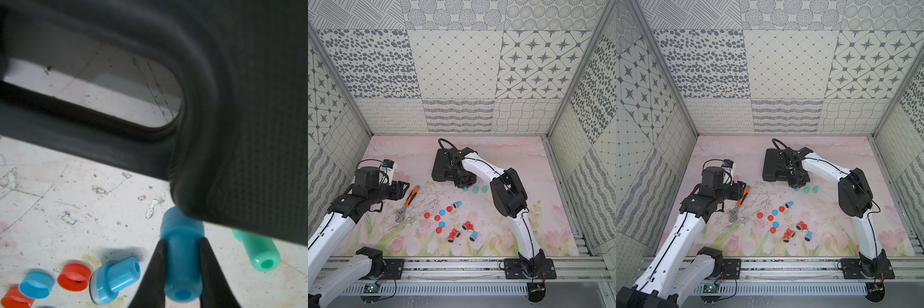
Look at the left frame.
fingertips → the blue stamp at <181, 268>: 18 millimetres
